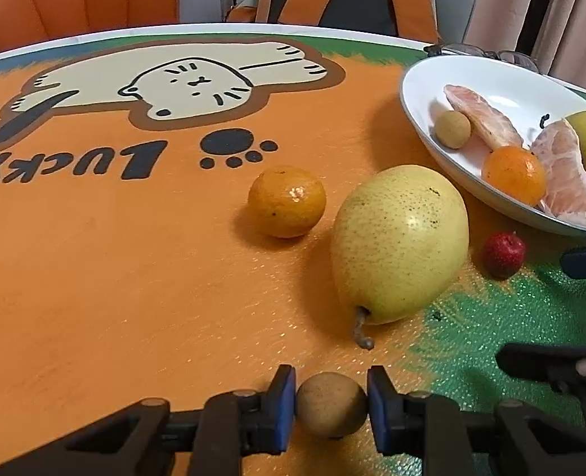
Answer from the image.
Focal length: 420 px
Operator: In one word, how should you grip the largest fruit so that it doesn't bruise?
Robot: Gently
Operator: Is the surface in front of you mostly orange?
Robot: Yes, it is mostly orange.
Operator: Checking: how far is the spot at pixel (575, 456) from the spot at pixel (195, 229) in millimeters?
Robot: 211
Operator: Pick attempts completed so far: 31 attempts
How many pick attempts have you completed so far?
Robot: I have completed 31 attempts so far.
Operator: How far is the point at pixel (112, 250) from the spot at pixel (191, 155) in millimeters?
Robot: 88
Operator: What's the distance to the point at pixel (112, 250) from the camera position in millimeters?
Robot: 222
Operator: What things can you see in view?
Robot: I can see a yellow pear, a small orange citrus fruit, a small round brown fruit between my black gripper fingers, a small red fruit, and a white bowl of fruit on a painted table.
